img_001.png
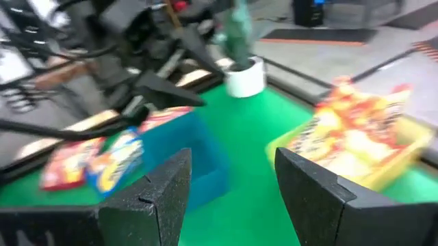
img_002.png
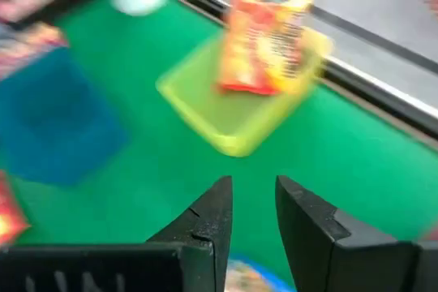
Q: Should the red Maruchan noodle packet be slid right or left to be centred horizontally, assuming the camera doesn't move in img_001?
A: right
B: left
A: B
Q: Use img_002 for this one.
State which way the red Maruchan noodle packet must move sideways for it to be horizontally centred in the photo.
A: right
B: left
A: A
